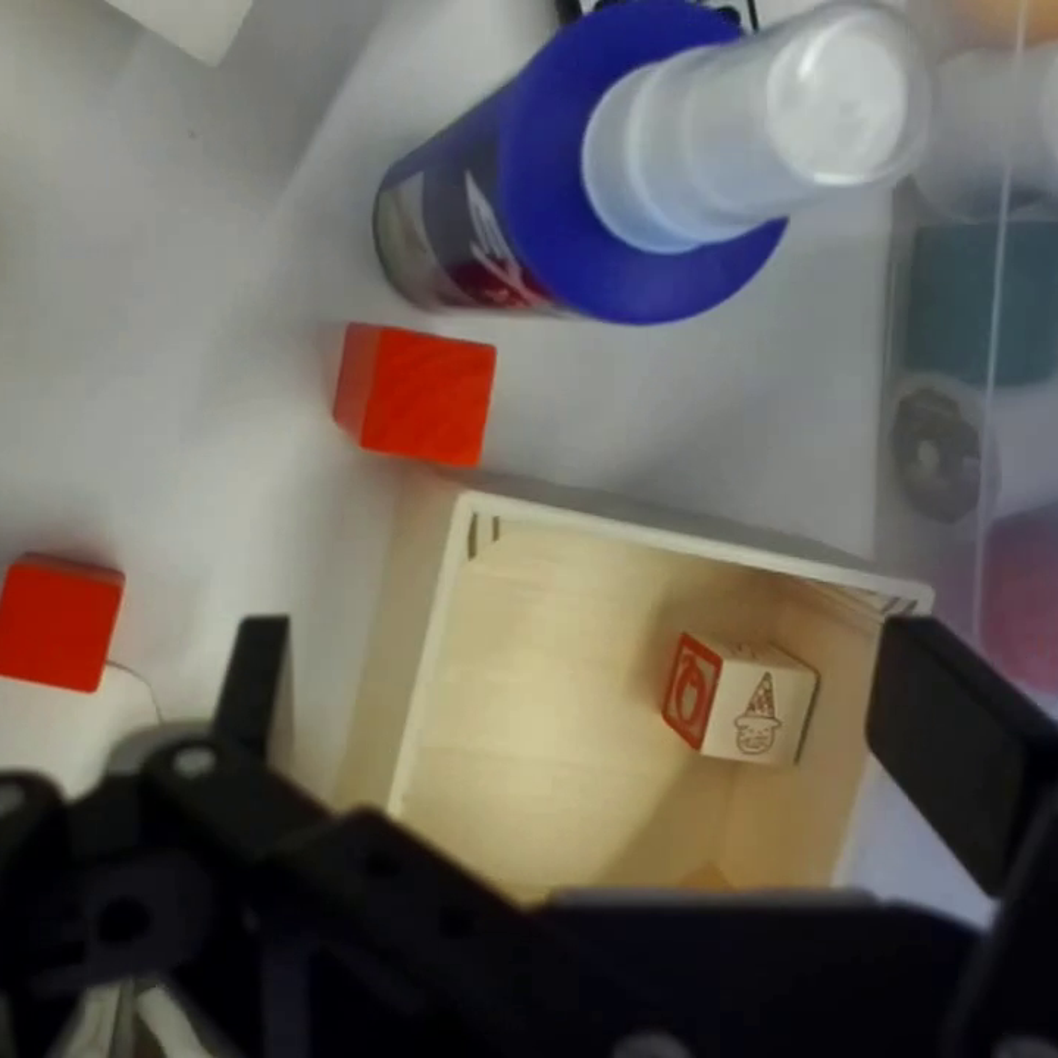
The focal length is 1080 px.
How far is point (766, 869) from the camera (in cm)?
33.1
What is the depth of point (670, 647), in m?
0.34
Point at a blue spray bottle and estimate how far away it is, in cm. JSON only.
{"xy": [592, 203], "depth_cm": 16.9}
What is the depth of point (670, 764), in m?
0.35
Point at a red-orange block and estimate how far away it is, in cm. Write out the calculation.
Location: (416, 376)
Endpoints: (403, 455), (424, 334)
Apparent size = √((424 - 403)² + (455 - 334)²) = 123 px
Physical size ≈ 2.9 cm
Depth = focal length · physical size / apparent size = 1080 · 2.9 / 123 = 25.5 cm
